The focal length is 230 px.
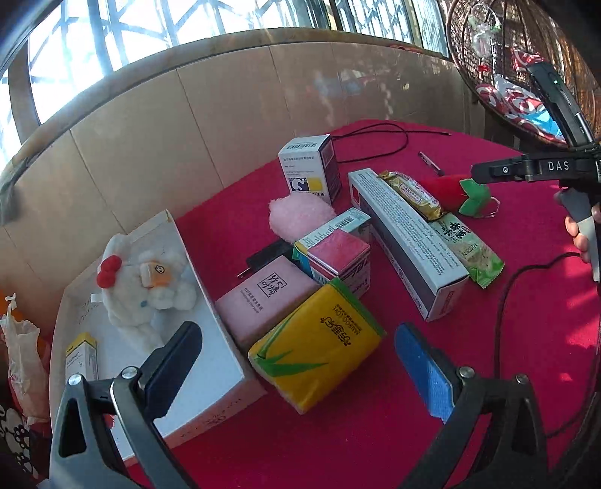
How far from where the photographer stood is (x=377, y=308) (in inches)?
6.70

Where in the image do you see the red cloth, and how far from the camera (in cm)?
(338, 444), 10.6 cm

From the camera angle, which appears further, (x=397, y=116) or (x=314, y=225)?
(x=397, y=116)

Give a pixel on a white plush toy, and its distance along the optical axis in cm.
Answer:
[145, 280], 17.2 cm

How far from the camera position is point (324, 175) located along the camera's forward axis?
0.245 meters

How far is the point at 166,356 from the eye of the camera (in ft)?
0.250

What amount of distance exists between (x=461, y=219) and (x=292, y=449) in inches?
10.47

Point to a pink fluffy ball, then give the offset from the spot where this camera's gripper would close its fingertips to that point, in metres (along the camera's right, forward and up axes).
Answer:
(301, 216), offset (0.003, 0.080, 0.069)

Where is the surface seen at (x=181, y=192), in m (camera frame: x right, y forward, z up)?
(-0.201, 0.355, 0.107)

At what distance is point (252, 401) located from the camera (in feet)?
0.443

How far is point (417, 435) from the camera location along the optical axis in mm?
96

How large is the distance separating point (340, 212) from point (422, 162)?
0.187 metres

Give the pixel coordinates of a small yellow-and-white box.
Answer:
(82, 357)

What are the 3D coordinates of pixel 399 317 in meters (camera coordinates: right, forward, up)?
(0.077, 0.160, -0.047)

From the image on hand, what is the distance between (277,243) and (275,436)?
0.547 feet

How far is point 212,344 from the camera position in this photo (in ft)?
0.580

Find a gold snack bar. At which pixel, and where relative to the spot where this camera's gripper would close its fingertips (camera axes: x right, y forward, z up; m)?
(411, 194), offset (0.117, 0.082, 0.097)

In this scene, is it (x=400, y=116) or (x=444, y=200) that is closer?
(x=444, y=200)

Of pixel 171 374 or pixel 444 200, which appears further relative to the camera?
pixel 444 200

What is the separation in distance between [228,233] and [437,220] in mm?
251

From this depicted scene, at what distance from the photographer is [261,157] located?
0.434 m

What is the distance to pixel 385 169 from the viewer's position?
1.051ft
